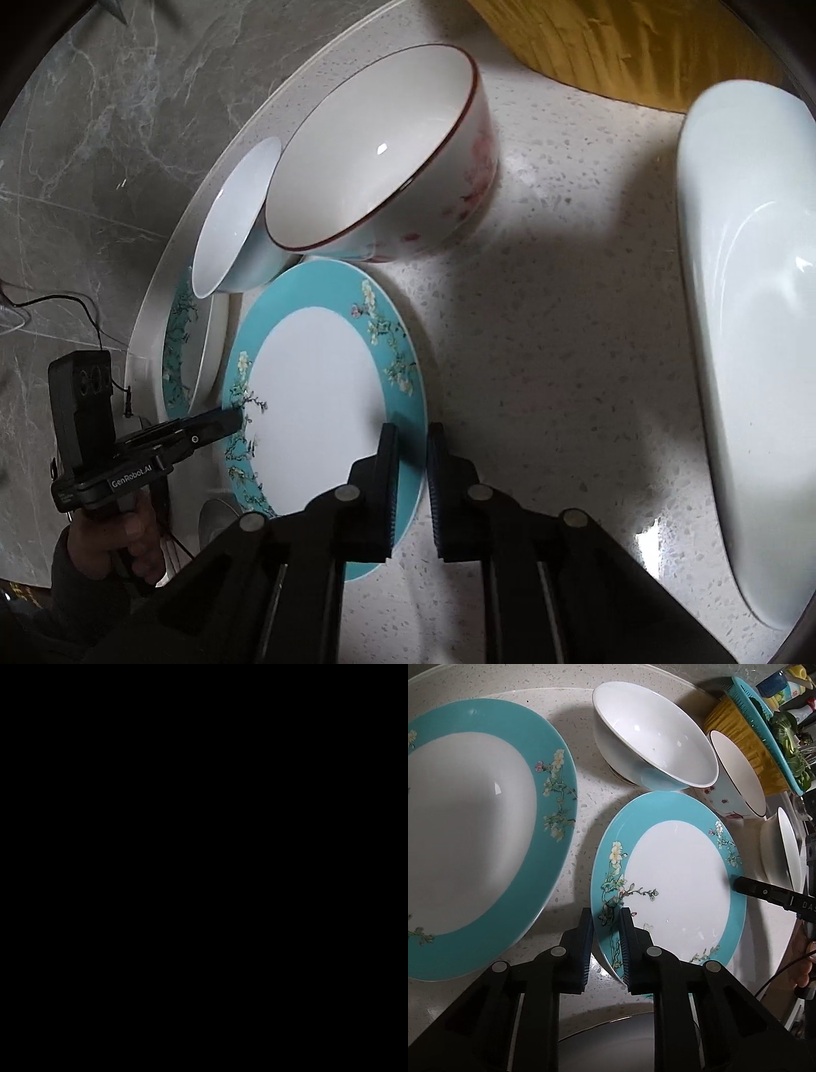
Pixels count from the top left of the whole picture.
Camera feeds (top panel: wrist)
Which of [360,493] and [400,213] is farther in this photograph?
[400,213]

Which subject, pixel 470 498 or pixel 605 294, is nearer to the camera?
pixel 470 498

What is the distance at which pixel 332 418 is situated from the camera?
0.170 metres

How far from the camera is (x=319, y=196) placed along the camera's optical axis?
0.161 m

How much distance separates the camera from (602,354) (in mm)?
112

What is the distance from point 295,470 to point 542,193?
0.710 feet

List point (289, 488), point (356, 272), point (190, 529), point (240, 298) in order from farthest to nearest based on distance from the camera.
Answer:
point (190, 529) > point (240, 298) > point (289, 488) > point (356, 272)

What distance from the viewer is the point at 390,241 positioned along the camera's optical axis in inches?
4.76

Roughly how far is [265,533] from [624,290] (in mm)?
153

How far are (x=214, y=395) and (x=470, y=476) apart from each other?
290 millimetres

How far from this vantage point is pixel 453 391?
0.146 metres

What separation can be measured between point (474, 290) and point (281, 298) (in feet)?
0.432

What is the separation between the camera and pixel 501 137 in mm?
146

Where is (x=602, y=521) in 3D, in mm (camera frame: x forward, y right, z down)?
(100, 81, 70)

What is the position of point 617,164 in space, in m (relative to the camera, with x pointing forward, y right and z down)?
(0.110, 0.104, -0.096)

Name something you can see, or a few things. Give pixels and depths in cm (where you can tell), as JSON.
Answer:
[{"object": "red-flowered bowl", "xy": [388, 153], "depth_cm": 16.9}, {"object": "plain white bowl", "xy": [755, 332]}]

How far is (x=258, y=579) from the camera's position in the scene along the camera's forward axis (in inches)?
2.03

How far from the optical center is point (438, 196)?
107mm
